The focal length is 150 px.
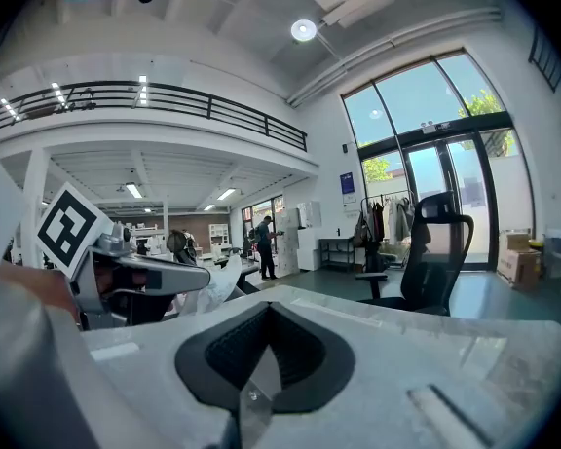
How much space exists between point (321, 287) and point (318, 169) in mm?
2826

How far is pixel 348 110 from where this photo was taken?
10.281 ft

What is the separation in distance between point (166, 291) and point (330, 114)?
459.0 centimetres

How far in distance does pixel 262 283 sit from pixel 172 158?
322.3 centimetres

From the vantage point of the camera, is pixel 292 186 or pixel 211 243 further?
pixel 211 243

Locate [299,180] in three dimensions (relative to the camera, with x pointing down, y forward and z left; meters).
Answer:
(-1.258, 4.139, -0.548)

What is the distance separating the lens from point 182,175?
3137 mm

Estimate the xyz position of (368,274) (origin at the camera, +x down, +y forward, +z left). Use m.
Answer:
(0.355, 0.955, -0.645)

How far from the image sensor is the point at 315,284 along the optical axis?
100.59 inches

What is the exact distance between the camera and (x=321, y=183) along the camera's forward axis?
361.7cm

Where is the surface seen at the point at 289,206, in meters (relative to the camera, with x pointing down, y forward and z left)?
(-0.533, 4.441, -0.281)

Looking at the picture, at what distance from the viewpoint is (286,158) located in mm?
3021

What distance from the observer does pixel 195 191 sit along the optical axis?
4.210 m

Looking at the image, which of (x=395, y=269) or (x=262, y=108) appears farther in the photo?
(x=262, y=108)

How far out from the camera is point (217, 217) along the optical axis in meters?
5.264

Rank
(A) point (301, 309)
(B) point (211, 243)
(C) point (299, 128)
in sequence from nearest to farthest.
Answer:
(A) point (301, 309)
(C) point (299, 128)
(B) point (211, 243)

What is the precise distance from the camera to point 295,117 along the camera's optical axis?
152.26 inches

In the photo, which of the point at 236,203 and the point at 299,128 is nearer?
the point at 299,128

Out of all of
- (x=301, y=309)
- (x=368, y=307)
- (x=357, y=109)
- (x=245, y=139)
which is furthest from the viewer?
(x=357, y=109)

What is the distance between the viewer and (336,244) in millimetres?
3216

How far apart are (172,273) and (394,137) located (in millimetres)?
3909

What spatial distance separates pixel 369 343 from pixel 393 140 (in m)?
3.741

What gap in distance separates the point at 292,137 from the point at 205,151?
7.809 feet
